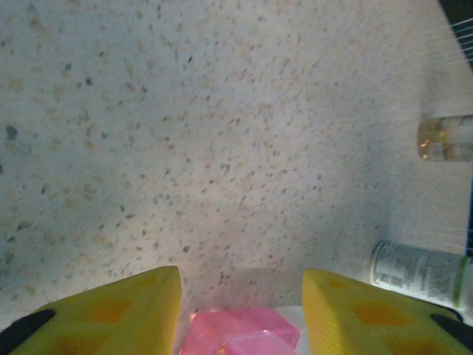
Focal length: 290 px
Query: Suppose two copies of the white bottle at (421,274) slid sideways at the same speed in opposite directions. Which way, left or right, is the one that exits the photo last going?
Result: left
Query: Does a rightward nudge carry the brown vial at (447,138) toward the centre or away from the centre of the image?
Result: away from the centre
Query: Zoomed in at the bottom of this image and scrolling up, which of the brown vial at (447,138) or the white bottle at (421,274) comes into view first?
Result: the white bottle
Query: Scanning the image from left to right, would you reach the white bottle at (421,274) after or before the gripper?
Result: after
